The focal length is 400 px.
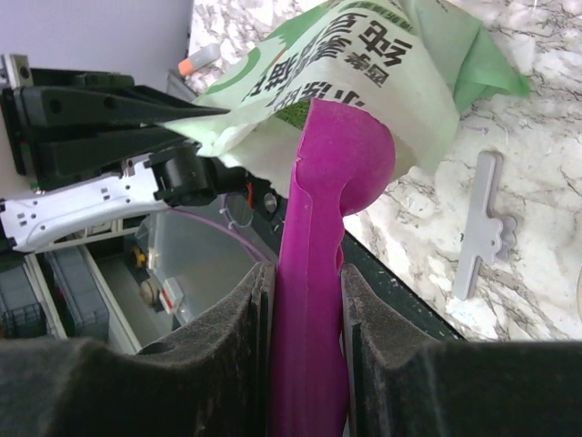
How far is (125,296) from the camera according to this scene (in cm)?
269.3

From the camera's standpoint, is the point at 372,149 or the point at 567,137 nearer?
the point at 372,149

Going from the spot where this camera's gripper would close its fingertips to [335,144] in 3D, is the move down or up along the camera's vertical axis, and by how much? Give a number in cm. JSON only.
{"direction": "up", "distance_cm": 5.2}

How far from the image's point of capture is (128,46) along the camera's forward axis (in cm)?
71.9

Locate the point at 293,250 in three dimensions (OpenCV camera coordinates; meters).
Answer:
(0.001, 0.011, 0.133)

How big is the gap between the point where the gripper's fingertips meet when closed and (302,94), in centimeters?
10.1

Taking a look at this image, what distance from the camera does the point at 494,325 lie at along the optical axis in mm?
376

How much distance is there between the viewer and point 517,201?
335 millimetres

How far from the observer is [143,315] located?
8.739 feet

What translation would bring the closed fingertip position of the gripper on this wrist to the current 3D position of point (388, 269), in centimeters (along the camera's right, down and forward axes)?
(11.1, 4.2, 31.8)

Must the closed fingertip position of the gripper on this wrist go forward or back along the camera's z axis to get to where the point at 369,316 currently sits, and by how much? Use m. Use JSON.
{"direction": "back", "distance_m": 0.059}

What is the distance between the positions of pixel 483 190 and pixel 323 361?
308 mm

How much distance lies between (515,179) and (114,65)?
68.6cm

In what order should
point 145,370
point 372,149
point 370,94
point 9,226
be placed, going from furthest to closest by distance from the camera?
point 9,226 > point 370,94 > point 372,149 > point 145,370

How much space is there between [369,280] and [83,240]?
2.45 metres

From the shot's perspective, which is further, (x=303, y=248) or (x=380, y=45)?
(x=380, y=45)

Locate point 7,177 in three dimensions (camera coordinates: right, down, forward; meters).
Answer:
(-0.154, -0.022, 0.228)

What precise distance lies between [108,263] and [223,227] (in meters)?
2.40

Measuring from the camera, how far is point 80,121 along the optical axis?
0.24m

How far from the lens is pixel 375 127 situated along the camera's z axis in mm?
182

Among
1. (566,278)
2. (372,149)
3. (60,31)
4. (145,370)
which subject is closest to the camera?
(145,370)

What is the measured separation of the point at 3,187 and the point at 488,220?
36.1cm

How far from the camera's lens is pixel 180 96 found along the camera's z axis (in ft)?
2.57

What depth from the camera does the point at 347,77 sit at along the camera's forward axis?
20.2cm

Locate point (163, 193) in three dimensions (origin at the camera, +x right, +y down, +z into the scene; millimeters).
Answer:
(-172, -34, 553)

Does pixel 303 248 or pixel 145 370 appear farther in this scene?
pixel 303 248

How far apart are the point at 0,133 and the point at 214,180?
375 millimetres
